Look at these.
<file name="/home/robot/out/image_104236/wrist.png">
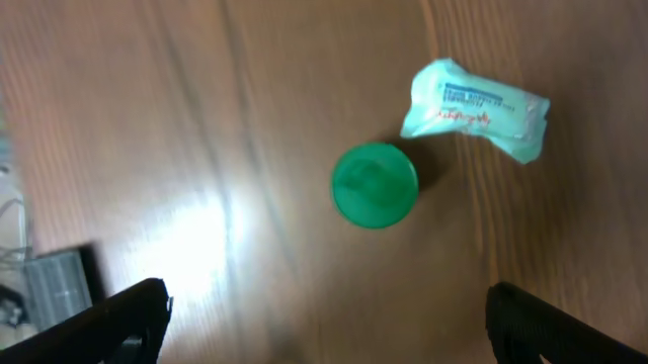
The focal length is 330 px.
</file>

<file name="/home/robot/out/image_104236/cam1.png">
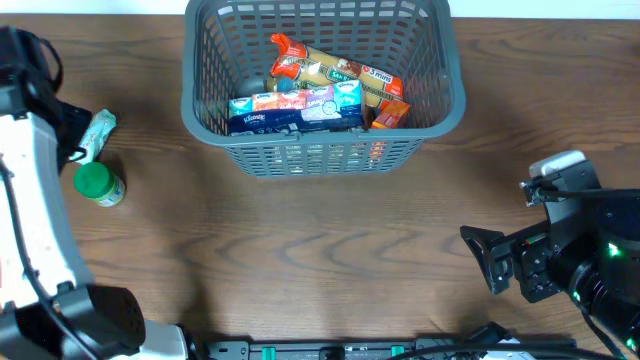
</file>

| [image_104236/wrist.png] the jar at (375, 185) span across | 6 cm |
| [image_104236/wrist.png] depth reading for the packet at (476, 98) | 27 cm |
